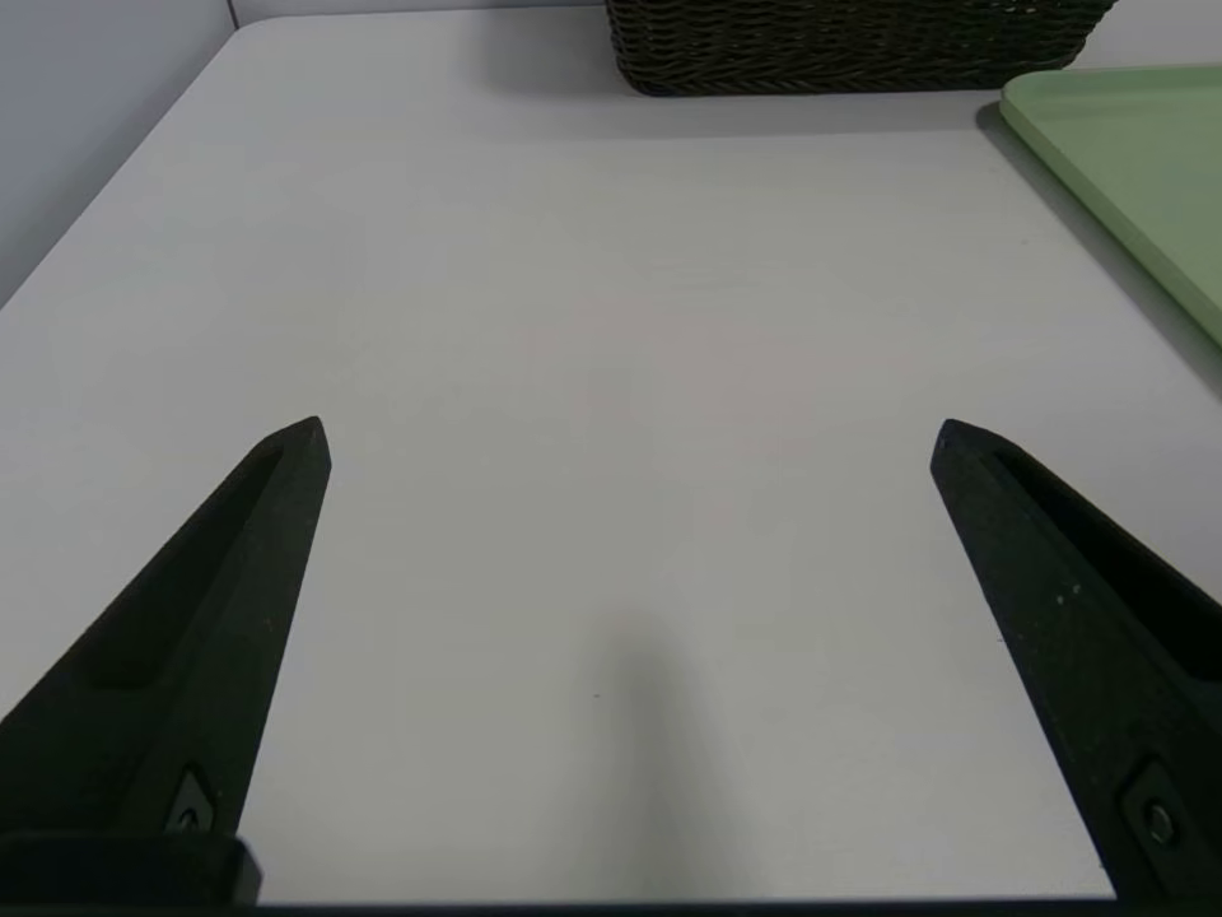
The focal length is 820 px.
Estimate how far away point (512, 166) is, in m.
0.387
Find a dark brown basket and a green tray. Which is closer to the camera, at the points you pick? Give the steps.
Dark brown basket: pixel (849, 45), depth ≈ 41.0 cm
Green tray: pixel (1218, 191), depth ≈ 34.1 cm
Comparison: 34.1 < 41.0
Answer: green tray
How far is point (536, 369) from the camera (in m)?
0.279
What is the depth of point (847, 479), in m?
0.238
